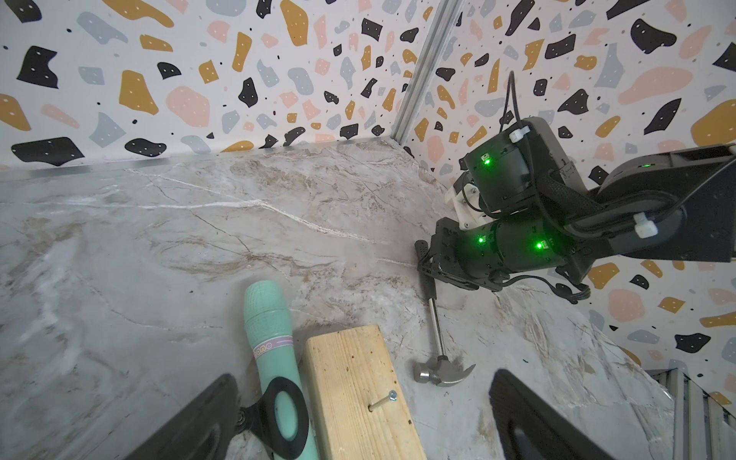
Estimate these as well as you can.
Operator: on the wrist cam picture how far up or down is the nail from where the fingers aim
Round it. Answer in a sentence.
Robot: Go 13 cm down.
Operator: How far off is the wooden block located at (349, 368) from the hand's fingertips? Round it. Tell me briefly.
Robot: About 16 cm.
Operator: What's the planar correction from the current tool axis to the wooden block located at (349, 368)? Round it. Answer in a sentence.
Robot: The gripper should go 1 cm left and 13 cm down.
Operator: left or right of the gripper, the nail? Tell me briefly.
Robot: Easy: right.
